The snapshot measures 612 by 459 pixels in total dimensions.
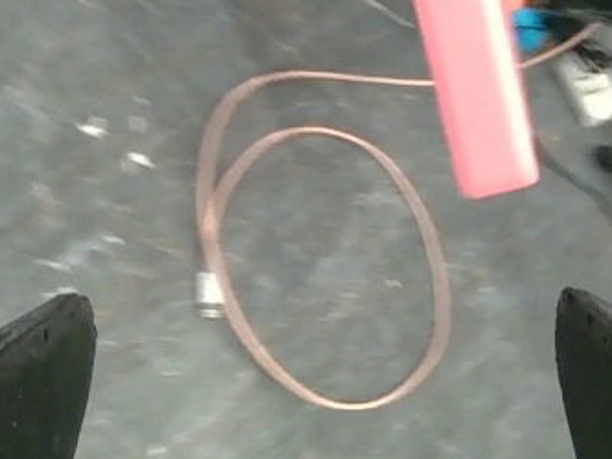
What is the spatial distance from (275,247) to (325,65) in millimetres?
126

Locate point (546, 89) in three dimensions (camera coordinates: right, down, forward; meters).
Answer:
(0.190, -0.110, 0.619)

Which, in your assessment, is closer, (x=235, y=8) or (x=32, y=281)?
(x=32, y=281)

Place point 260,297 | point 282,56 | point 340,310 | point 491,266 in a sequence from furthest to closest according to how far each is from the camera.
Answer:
point 491,266, point 282,56, point 340,310, point 260,297

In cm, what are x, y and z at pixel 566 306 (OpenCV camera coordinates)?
(4.7, 1.4, 14.1)

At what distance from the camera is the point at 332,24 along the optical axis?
48.0 centimetres

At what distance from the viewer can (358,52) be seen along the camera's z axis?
19.19 inches

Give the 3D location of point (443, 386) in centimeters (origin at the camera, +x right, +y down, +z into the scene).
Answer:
(7.7, 8.7, 44.5)

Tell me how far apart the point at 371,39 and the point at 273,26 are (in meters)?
0.08

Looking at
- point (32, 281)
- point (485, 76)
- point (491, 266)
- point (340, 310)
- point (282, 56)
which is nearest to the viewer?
point (485, 76)

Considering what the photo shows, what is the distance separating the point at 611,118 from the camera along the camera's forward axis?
2.199ft

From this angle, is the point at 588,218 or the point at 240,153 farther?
the point at 588,218

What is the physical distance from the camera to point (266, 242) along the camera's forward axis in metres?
0.40

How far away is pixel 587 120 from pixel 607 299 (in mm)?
148

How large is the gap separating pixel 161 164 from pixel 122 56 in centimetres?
5.5

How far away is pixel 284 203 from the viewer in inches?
16.24

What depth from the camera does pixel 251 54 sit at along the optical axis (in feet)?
1.41

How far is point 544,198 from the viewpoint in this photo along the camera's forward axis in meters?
0.57

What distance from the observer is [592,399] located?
0.413 ft

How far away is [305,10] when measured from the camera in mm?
468

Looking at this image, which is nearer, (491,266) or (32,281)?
(32,281)

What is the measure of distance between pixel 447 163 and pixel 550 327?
5.12 inches

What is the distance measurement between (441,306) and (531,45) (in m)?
0.26
